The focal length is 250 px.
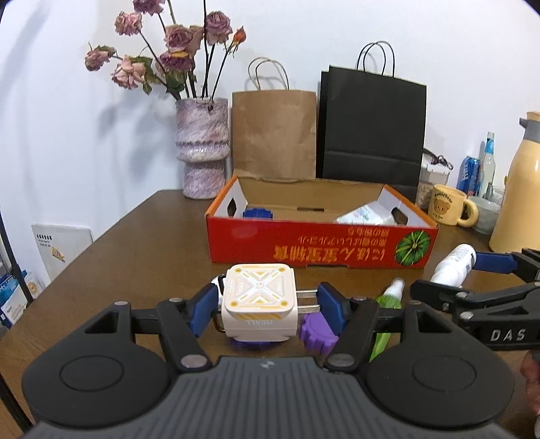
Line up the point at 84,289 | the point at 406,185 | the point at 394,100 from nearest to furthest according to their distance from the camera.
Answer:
the point at 84,289 < the point at 394,100 < the point at 406,185

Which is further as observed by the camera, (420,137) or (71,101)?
(71,101)

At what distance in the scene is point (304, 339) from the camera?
0.713ft

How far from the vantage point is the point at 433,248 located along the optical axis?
1.293 ft

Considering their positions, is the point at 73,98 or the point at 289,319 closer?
the point at 289,319

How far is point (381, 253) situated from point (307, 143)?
34.8 centimetres

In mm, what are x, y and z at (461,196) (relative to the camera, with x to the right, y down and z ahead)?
(460, -69, 470)

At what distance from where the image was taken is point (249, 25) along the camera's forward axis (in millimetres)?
507

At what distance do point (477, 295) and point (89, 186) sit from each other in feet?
3.16

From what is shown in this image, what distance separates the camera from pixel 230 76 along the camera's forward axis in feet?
1.87

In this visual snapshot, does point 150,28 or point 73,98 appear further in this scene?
point 73,98

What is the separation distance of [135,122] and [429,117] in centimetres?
86.3

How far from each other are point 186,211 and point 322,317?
388 mm

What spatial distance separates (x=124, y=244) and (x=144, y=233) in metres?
0.05

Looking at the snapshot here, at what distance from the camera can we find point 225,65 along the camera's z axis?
0.56m

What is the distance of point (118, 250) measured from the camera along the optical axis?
36.0cm

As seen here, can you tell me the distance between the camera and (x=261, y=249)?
12.88 inches

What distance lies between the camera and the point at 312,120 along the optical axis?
56.2 cm

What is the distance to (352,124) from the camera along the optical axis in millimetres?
510

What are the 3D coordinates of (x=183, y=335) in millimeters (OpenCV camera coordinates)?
(-27, 35, 72)

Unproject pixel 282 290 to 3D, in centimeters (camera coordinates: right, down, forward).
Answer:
(0.8, 3.6, 13.6)

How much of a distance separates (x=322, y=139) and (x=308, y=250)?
1.059 ft

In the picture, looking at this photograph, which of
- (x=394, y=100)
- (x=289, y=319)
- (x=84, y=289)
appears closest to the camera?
(x=289, y=319)
